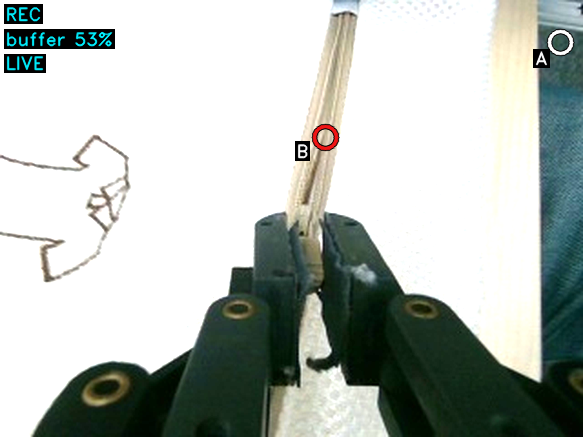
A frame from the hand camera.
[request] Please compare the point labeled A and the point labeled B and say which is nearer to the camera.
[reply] point labeled B
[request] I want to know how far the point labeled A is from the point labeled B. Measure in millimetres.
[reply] 1241
